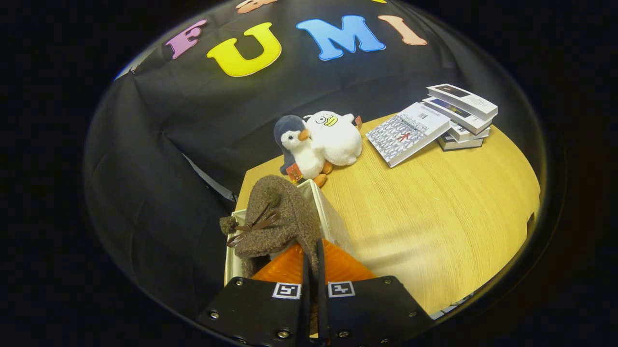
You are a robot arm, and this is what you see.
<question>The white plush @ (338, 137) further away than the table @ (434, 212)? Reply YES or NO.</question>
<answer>YES.</answer>
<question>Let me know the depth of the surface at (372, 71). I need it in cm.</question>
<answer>Roughly 51.6cm from the viewpoint.</answer>
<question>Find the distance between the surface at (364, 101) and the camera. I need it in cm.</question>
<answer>Its depth is about 64.2cm.</answer>
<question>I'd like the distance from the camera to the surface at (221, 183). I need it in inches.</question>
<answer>It's about 35.2in away.</answer>
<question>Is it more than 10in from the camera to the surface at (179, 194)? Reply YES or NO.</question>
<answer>YES.</answer>
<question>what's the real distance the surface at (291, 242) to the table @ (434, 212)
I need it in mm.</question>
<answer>It's about 323mm.</answer>
